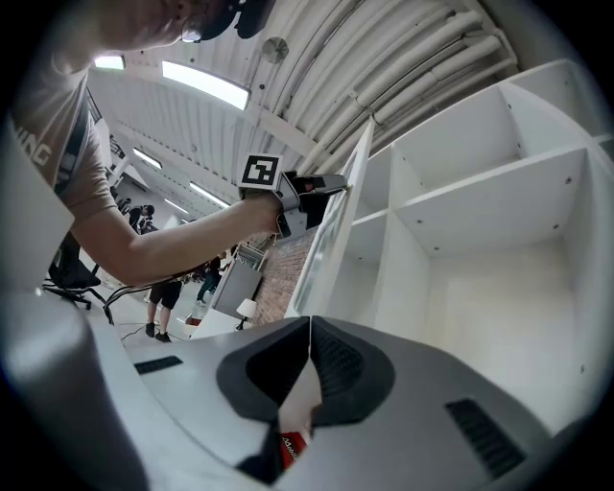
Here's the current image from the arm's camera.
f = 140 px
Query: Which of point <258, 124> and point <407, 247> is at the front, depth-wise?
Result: Point <407, 247>
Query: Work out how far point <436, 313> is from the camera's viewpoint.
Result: 0.28 metres
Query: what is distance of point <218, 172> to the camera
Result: 2.50 metres
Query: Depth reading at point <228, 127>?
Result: 1.48 metres
